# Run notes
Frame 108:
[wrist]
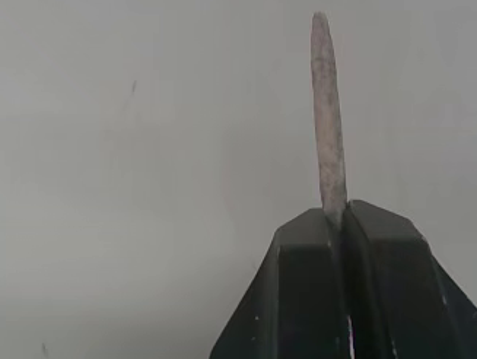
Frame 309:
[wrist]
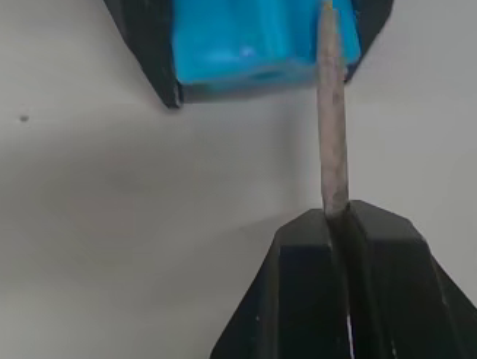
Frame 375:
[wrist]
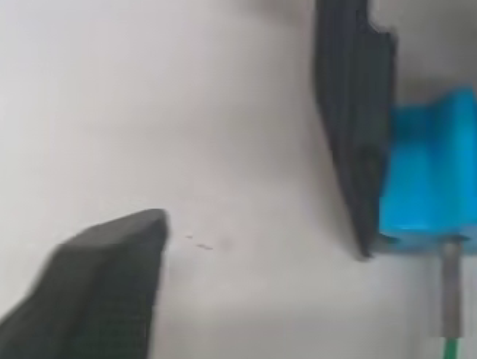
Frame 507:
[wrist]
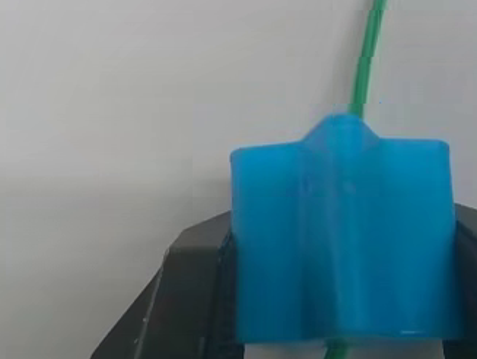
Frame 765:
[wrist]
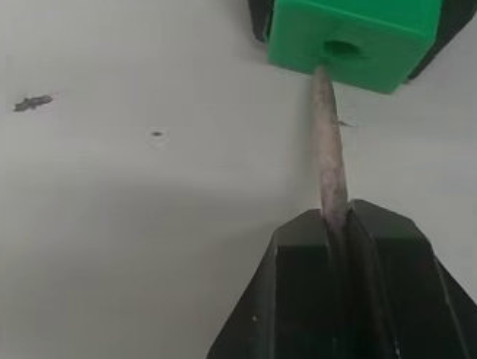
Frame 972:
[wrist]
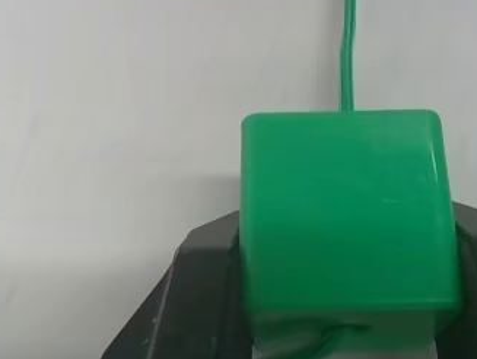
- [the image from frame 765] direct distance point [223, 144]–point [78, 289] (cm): 4.0
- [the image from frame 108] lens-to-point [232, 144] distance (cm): 14.2
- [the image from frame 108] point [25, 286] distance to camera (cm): 13.1
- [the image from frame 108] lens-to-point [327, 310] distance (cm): 6.6
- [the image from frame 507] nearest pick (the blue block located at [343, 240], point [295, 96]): blue block located at [343, 240]
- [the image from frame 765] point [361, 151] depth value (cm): 11.8
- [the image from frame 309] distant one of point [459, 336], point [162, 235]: point [162, 235]
